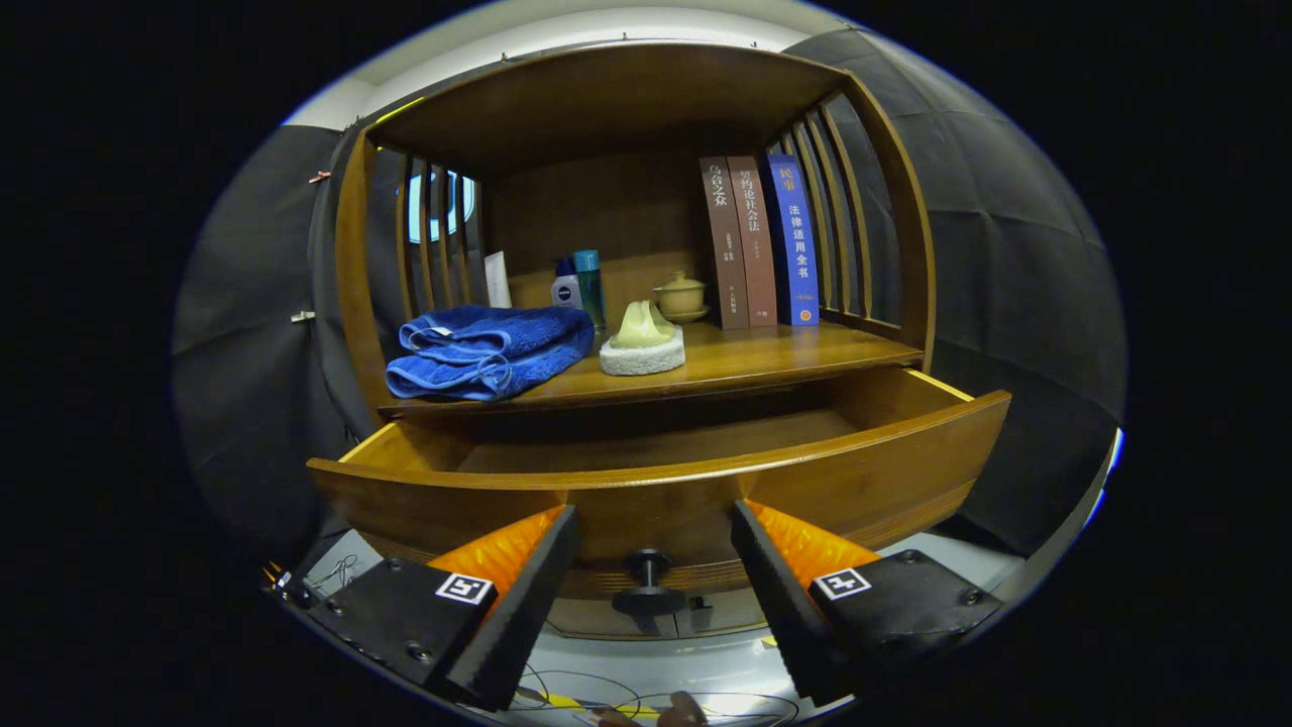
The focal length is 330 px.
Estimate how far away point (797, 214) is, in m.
0.337
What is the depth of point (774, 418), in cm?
37.3
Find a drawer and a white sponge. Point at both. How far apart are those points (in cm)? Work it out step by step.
Drawer: pixel (854, 450), depth ~ 13.4 cm
White sponge: pixel (626, 361), depth ~ 26.1 cm
Offset across the image ~ 13.0 cm
Depth offset = 26.1 - 13.4 = 12.7 cm
Total distance = sqrt(offset across the image**2 + depth offset**2) = sqrt(13.0**2 + 12.7**2) = 18.2 cm
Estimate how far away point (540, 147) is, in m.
0.383
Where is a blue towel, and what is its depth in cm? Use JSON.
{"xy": [468, 361], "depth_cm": 24.7}
